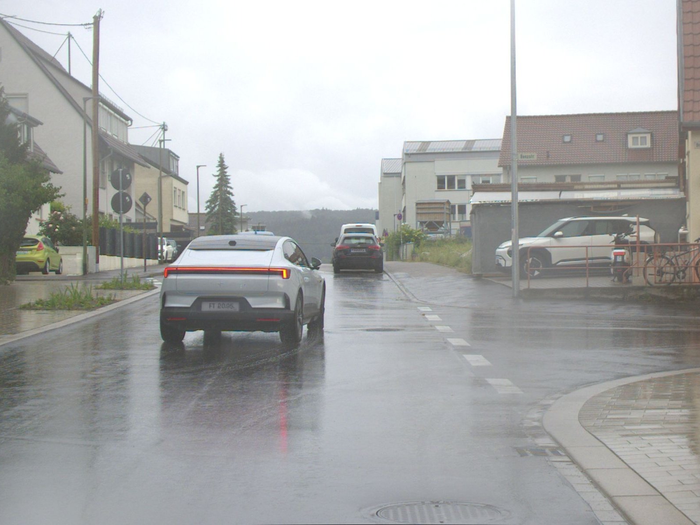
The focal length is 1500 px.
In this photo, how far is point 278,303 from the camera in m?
20.4

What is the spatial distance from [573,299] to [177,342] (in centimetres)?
1293

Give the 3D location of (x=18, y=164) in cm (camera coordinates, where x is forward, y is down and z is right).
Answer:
(3941, -254, -869)

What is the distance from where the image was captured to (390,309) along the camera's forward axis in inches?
2115

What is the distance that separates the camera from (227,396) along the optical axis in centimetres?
2035

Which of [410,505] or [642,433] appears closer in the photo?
[410,505]

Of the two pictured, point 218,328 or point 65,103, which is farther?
point 65,103

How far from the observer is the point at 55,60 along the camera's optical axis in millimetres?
79033

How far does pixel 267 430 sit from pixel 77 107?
58652 millimetres

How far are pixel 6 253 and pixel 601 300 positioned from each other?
1611 cm

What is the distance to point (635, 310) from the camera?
34191 mm

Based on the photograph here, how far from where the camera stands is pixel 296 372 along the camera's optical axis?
20524 millimetres

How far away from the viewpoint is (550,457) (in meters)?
10.4

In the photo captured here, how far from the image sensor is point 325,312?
22.8 metres

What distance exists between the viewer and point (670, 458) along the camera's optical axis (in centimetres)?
992

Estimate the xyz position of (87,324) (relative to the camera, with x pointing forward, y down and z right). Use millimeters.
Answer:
(25788, 1061, -4509)

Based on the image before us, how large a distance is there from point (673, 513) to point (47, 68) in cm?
7198

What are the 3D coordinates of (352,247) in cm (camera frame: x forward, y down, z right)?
(5394, -53, 10)

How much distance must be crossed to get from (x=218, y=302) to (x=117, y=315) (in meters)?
8.91

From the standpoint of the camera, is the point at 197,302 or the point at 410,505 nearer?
the point at 410,505

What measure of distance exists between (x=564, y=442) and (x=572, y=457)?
2.09 ft

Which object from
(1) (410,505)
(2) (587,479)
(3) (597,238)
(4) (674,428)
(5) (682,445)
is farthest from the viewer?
(3) (597,238)

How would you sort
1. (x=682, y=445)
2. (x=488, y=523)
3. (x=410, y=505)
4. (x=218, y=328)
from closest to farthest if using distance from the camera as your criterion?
1. (x=488, y=523)
2. (x=410, y=505)
3. (x=682, y=445)
4. (x=218, y=328)
